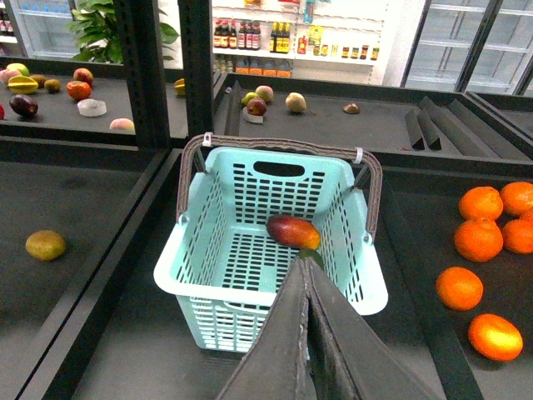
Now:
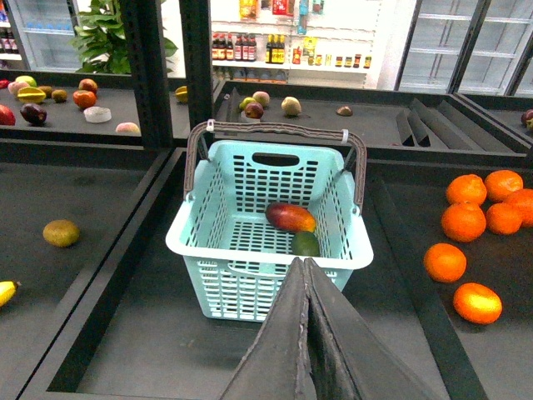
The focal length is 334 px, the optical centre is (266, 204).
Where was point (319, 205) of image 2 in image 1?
[324, 219]
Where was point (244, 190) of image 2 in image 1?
[244, 200]
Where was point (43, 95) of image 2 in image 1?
[35, 85]
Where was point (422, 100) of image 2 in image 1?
[433, 98]
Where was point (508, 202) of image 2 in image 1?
[526, 218]
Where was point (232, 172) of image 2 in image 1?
[232, 182]
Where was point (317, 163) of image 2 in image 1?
[324, 175]
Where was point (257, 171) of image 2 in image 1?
[259, 181]
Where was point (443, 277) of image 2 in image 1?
[457, 304]
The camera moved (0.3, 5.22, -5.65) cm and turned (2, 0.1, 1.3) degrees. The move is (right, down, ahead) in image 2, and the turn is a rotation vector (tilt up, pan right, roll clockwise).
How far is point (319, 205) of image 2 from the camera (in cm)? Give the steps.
In image 1: (324, 219)
Lens distortion: small
Without the rotation = (324, 219) rotated by (-2, -0.1, -1.3) degrees = (324, 229)
Disparity in y = 229 − 205 = 24 px
Pixels from centre = 229 − 204 = 25 px
Depth = (focal length × move down − pixels from centre × move ahead) ÷ disparity = (334 × 5.22 − 25 × (-5.65)) ÷ 24 = (1743.48 − (-141.25)) ÷ 24 = 1884.73 ÷ 24 = 78.5 cm
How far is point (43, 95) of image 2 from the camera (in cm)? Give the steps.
In image 1: (35, 85)
Lens distortion: small
Without the rotation = (35, 85) rotated by (-2, -0.1, -1.3) degrees = (34, 103)
Disparity in x = 34 − 43 = -9 px, too small to triangulate
Estimated depth ≈ 149.9 cm
